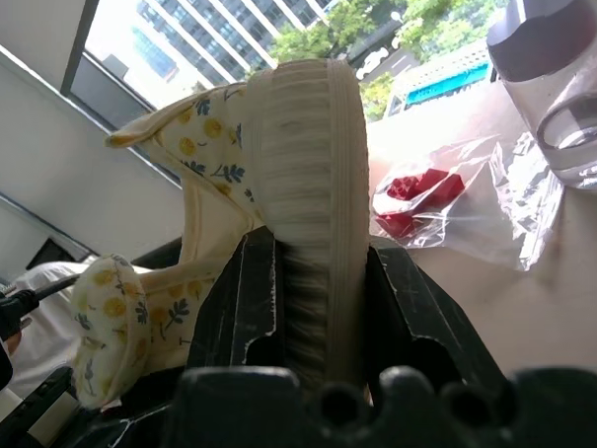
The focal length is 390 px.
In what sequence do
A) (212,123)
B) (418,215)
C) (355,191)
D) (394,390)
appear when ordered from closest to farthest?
(394,390), (355,191), (212,123), (418,215)

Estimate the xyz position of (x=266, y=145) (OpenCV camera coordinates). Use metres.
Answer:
(-0.007, -0.017, 0.084)

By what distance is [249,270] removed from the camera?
7.2cm

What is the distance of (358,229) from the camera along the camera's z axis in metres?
0.078

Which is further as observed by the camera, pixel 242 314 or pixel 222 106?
pixel 222 106

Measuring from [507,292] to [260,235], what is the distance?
10.71 inches

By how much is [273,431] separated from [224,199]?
8.7 centimetres

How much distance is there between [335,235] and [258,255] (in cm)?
1.6

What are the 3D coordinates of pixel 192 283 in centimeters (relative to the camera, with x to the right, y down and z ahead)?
(-3.5, 2.0, 12.9)

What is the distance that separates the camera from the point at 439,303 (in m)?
0.066

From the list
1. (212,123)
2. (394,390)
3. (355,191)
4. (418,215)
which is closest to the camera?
(394,390)

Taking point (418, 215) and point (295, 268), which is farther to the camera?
point (418, 215)

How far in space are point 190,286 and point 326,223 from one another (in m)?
0.068

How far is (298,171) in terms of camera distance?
0.264 feet

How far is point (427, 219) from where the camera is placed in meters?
0.362

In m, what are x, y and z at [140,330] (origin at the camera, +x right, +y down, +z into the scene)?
(-0.048, 0.032, 0.116)

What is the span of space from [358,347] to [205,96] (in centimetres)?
7.9

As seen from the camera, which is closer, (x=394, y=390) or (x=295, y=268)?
(x=394, y=390)

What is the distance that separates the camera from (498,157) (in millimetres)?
382

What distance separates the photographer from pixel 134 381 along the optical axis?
4.26 inches

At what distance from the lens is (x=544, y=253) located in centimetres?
29.0

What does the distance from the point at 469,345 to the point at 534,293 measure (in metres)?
0.260

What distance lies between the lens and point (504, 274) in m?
0.309
